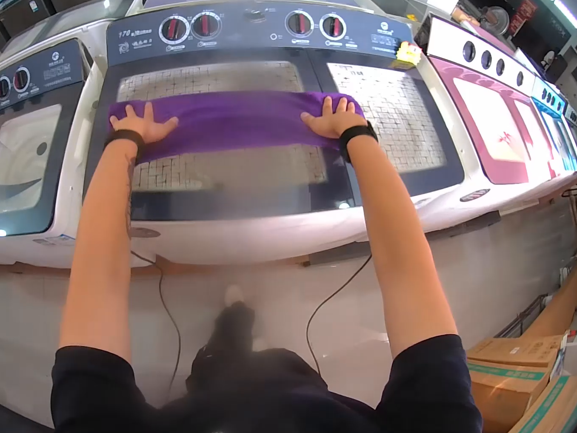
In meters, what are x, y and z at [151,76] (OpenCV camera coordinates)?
(-0.299, -0.318, 0.468)

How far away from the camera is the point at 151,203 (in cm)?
47.8

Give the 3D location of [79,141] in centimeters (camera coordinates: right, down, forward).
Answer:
(-48.8, -17.7, 45.3)

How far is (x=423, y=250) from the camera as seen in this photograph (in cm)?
25.2

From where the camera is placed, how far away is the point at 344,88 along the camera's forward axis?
1.809 feet

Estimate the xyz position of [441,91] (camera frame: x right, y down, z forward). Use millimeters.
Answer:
(470, -351, 614)

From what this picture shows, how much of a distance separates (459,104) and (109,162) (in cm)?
83.0

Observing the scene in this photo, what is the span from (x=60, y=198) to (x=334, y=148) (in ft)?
1.909

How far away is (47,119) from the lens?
425 millimetres

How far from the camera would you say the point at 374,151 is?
326 millimetres

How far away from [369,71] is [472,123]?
332 millimetres

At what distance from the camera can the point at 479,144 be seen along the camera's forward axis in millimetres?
555

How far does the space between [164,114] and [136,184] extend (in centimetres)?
15.4

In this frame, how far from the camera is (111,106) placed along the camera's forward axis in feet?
1.374

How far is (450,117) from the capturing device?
0.605 m

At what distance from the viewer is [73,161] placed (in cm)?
43.3

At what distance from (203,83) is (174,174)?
0.223m
